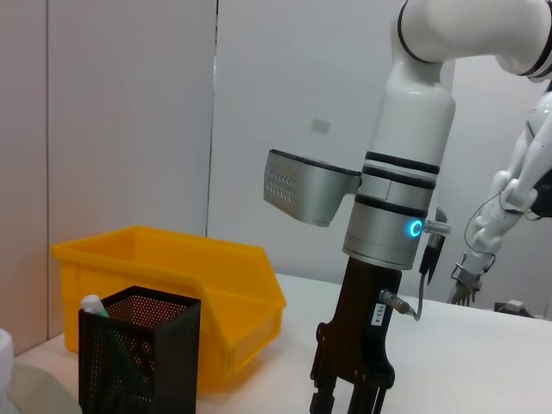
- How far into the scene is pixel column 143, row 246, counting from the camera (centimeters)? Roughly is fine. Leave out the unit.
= 66
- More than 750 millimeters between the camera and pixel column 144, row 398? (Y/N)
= N
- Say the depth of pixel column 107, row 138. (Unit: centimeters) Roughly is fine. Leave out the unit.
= 65
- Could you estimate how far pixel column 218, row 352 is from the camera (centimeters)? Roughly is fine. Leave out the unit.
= 48
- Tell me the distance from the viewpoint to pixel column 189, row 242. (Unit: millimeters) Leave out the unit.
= 634
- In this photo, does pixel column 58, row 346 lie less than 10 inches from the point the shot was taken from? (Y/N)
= N
